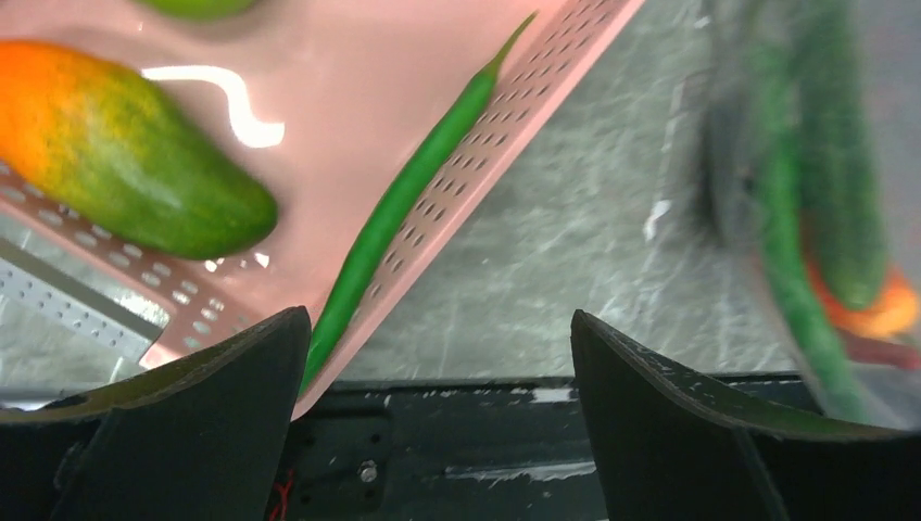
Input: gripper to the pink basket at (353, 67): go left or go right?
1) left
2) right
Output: 1) left
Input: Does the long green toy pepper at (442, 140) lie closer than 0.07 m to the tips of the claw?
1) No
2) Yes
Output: 1) No
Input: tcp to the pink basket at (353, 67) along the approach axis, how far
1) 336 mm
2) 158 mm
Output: 2) 158 mm
